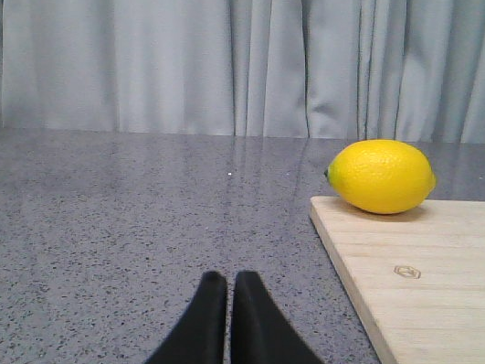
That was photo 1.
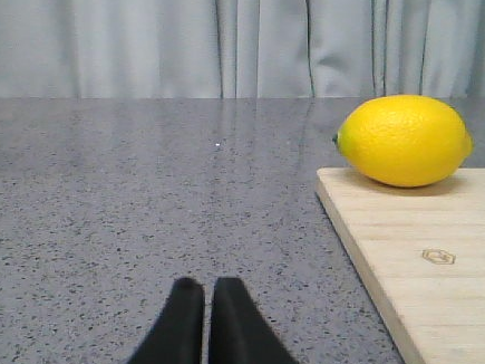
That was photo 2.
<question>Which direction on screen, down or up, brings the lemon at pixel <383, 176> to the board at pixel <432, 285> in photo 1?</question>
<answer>Down.</answer>
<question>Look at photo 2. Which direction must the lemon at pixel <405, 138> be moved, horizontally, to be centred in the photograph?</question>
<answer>Left.</answer>
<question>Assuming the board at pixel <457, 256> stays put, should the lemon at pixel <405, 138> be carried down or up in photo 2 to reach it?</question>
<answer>Down.</answer>
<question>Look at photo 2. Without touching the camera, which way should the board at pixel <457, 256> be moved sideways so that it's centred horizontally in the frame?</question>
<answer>Left.</answer>
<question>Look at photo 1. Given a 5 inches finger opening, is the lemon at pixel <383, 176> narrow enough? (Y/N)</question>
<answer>Y.</answer>
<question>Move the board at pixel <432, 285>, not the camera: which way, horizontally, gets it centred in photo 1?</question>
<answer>Left.</answer>
